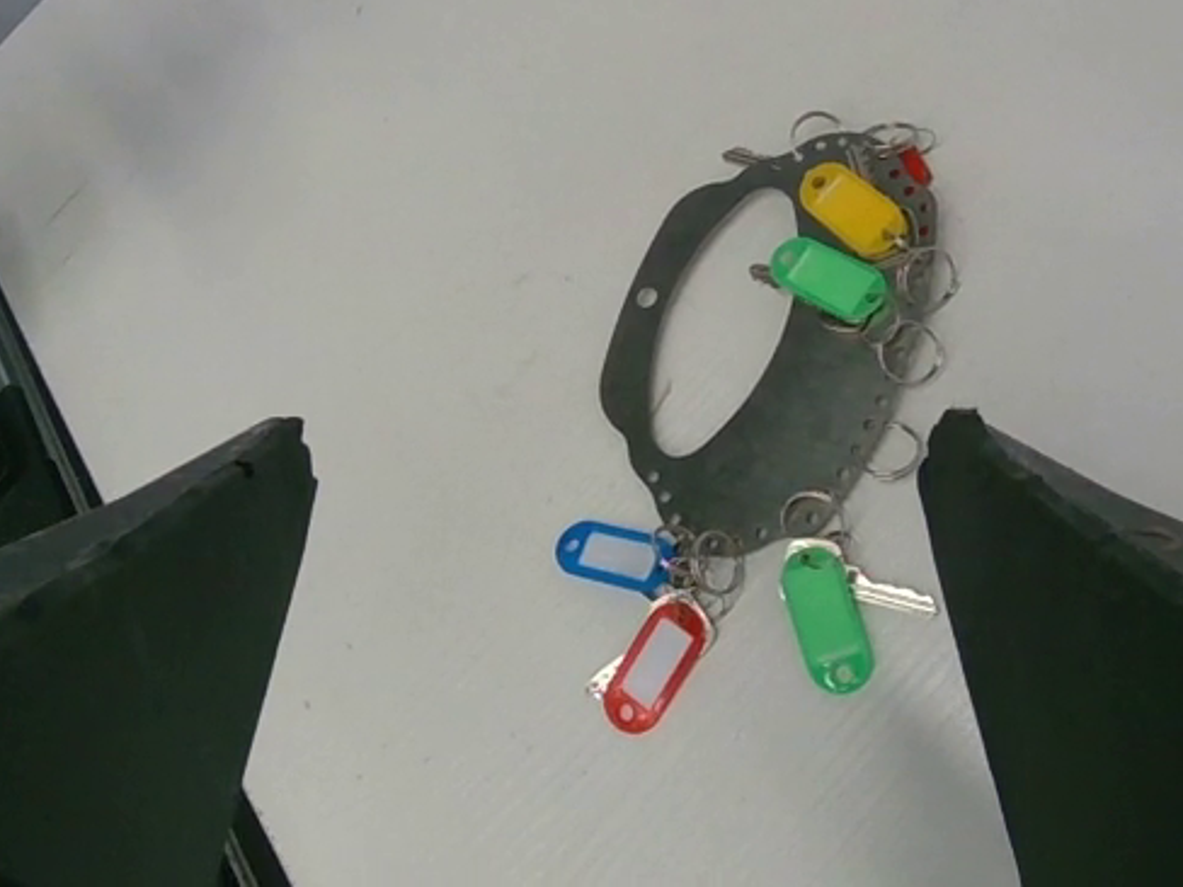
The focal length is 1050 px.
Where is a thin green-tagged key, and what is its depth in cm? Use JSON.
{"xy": [825, 619], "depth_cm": 34.9}
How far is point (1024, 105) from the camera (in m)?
0.403
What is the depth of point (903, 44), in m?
0.438
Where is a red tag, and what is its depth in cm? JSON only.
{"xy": [677, 633], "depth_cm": 37.2}
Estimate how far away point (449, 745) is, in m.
0.394
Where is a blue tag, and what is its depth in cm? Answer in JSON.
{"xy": [612, 553], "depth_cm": 39.7}
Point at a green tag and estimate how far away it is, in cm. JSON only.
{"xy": [818, 275], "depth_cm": 39.6}
